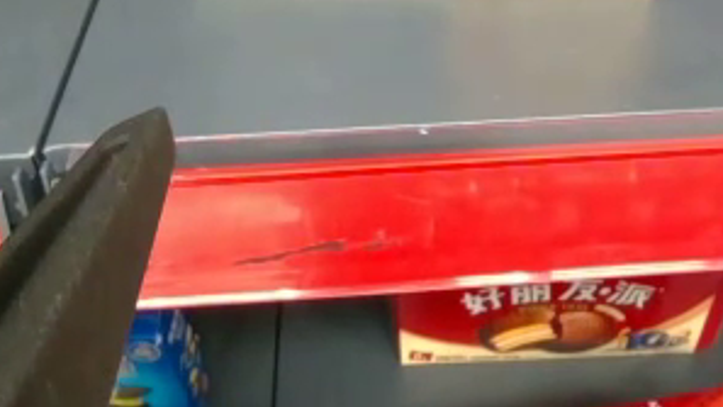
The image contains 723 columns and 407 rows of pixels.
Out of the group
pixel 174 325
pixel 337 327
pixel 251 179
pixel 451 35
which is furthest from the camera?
pixel 337 327

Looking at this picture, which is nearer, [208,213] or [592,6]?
[208,213]

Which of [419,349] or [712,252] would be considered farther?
[419,349]

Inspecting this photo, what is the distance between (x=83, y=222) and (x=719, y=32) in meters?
0.237

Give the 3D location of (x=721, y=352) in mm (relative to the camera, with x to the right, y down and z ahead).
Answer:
(306, 127, 656)

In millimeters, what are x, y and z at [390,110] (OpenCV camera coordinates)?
(9, -28, 243)

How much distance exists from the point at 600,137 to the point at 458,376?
0.450 meters

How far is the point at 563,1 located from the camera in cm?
28.1

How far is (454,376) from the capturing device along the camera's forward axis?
0.662 metres

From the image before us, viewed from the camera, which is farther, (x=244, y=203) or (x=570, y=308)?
(x=570, y=308)

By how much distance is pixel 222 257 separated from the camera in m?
0.245

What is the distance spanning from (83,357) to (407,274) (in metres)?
0.160

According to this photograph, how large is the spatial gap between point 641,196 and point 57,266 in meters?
0.187

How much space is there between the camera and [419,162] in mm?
234

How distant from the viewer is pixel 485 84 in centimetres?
25.0

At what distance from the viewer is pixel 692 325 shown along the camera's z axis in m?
0.633

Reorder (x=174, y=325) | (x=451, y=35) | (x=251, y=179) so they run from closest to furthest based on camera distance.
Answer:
1. (x=251, y=179)
2. (x=451, y=35)
3. (x=174, y=325)

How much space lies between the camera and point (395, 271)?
0.247m

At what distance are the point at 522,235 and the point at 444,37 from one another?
7.4 cm

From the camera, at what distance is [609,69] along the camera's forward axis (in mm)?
254

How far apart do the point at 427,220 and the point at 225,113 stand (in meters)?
0.069

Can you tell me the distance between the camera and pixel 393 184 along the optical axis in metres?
0.235

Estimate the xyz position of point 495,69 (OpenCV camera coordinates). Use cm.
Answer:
(4.4, -4.4, 25.5)
